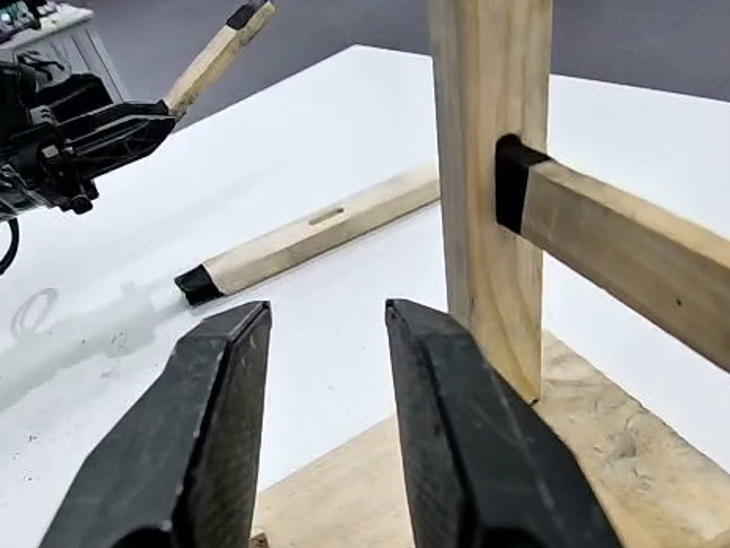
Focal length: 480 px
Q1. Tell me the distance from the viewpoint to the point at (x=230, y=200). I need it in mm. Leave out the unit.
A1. 500

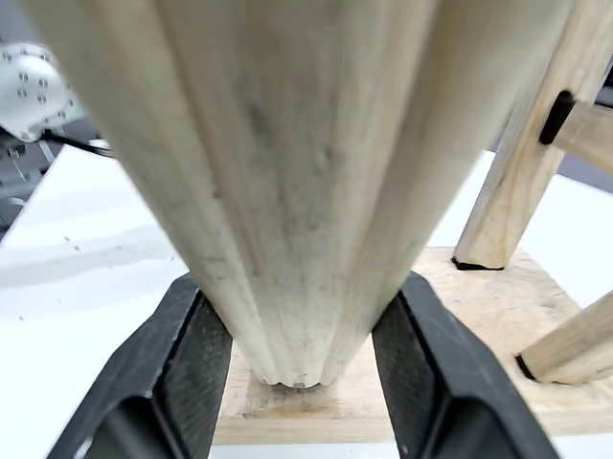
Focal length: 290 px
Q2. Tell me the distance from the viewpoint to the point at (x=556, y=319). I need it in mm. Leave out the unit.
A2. 157

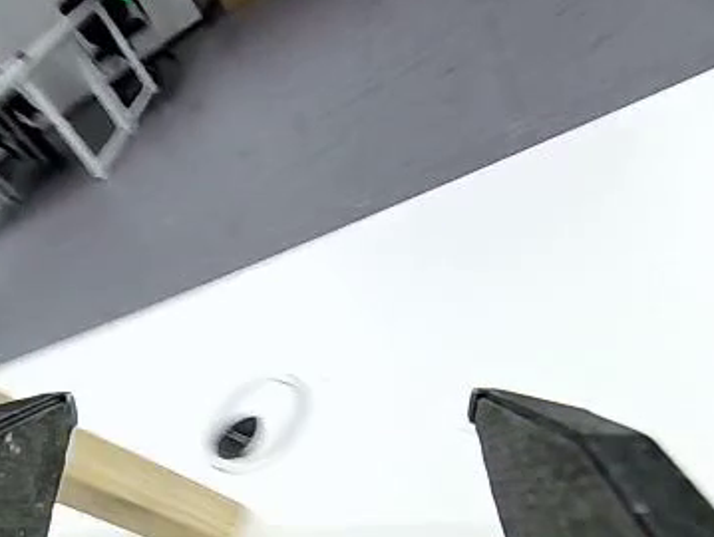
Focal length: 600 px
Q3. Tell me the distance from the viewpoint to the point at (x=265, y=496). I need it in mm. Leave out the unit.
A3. 249

